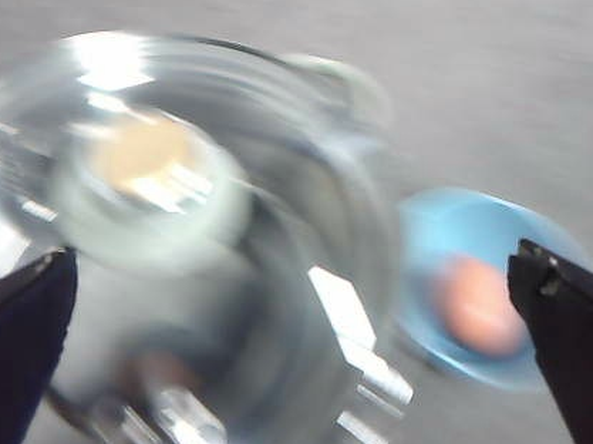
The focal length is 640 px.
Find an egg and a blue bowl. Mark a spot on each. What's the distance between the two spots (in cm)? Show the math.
Egg: at (471, 302), depth ≈ 39.0 cm
Blue bowl: at (448, 224), depth ≈ 42.5 cm
Gap across the image ≈ 4.3 cm
Depth gap = 42.5 − 39.0 = 3.5 cm
Distance = √(gap across the image² + depth gap²) = √(4.3² + 3.5²) = 5.5 cm
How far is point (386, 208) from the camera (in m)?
0.318
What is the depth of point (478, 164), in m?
0.501
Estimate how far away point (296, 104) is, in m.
0.352
